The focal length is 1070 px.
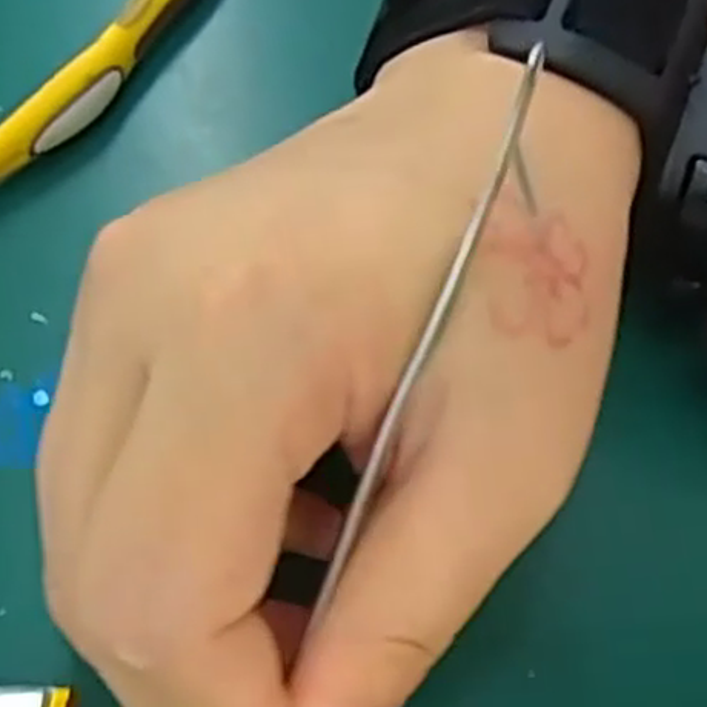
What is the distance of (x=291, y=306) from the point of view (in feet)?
0.425

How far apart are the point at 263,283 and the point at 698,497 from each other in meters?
0.120

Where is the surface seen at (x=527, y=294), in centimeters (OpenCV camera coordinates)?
(2.3, -0.8, 14.6)

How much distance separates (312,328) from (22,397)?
0.297ft

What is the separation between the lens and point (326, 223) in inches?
5.42

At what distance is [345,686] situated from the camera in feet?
0.470

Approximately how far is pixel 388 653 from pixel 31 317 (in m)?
0.104

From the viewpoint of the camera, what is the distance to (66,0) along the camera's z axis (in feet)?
0.816

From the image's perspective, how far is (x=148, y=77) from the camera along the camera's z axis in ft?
0.774

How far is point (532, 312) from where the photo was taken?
5.78 inches

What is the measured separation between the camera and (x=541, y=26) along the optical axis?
17.4 centimetres

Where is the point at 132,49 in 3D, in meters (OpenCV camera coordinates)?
(-0.048, -0.065, 0.229)

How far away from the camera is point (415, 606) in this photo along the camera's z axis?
0.147 m

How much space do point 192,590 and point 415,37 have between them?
111mm

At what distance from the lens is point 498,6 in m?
0.177

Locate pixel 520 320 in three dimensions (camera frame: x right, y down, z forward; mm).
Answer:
(22, -4, 146)
